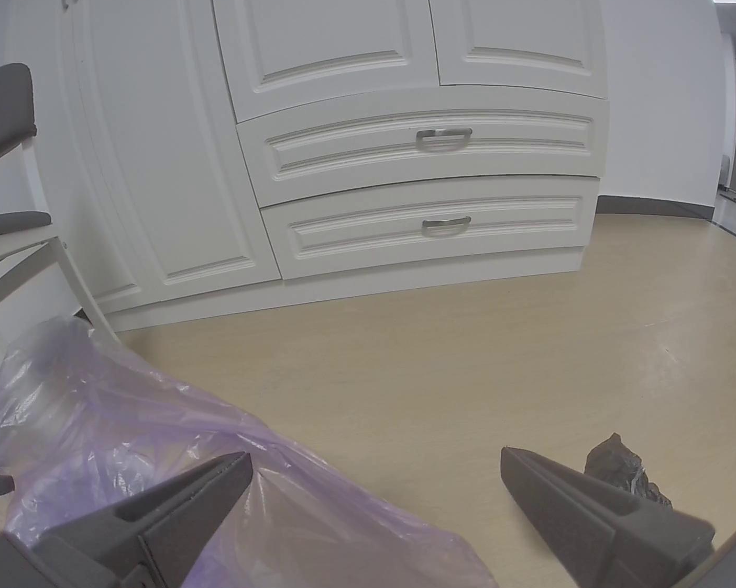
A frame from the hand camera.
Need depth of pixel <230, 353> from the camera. Approximately 57.1 cm.
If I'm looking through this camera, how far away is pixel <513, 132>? Looks like 46.6 cm.
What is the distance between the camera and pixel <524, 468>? Estimated at 6.8 cm.
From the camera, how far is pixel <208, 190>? Roughly 53.3 cm.
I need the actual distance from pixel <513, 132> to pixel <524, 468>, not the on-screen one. I'd say 60.3 cm.
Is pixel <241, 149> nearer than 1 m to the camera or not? Yes
